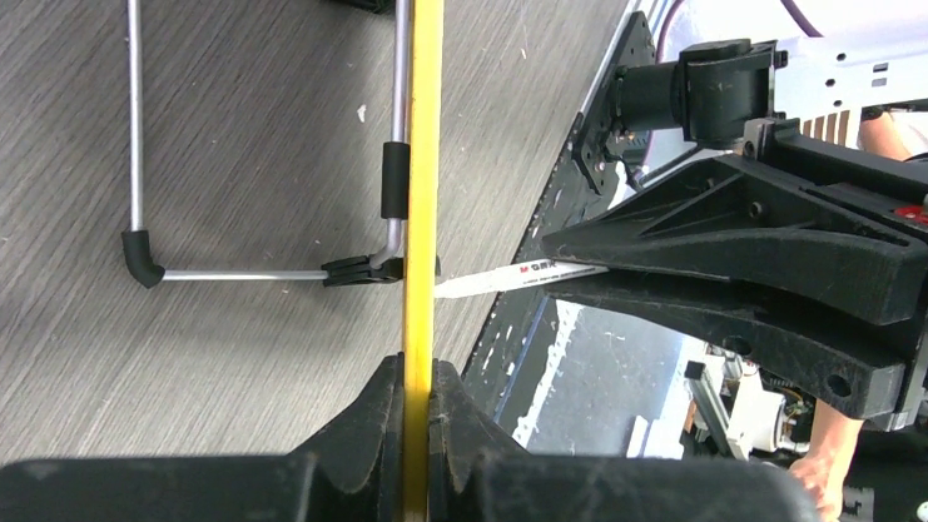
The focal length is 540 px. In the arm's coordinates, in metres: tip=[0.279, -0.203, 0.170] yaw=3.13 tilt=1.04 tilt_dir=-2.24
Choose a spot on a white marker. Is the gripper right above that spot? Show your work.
White marker: pixel (516, 276)
Going straight down, the gripper lands at: (178, 313)
Gap right in the image ≈ 0.088 m
Gap up in the image ≈ 0.020 m
Image right, in the arm's axes = (cos(yaw), sin(yaw)) = (cos(3.13), sin(3.13)) = (-1.000, 0.012)
Image up, in the arm's axes = (-sin(yaw), cos(yaw)) = (-0.012, -1.000)
Move = gap right × image right + gap up × image up = 0.088 × (-1.000, 0.012) + 0.020 × (-0.012, -1.000) = (-0.088, -0.019) m
Target = tip + move = (0.279, -0.203) + (-0.088, -0.019) = (0.191, -0.222) m
Length of the move = √((-0.088)² + (-0.019)²) = 0.090 m
Lined up (within 0.02 m)? 0.090 ≥ 0.02, so no
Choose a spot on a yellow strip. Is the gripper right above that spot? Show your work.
Yellow strip: pixel (427, 36)
Going straight down, the gripper lands at: (178, 313)
Gap right in the image ≈ -0.018 m, ignoring height (the point only appears right of the landing spot because of the viewpoint)
Gap up in the image ≈ 0.078 m
Image right, in the arm's axes = (cos(yaw), sin(yaw)) = (cos(3.13), sin(3.13)) = (-1.000, 0.012)
Image up, in the arm's axes = (-sin(yaw), cos(yaw)) = (-0.012, -1.000)
Move = gap right × image right + gap up × image up = -0.018 × (-1.000, 0.012) + 0.078 × (-0.012, -1.000) = (0.017, -0.078) m
Target = tip + move = (0.279, -0.203) + (0.017, -0.078) = (0.296, -0.281) m
Length of the move = √(0.017² + (-0.078)²) = 0.080 m
Lined up (within 0.02 m)? 0.080 ≥ 0.02, so no
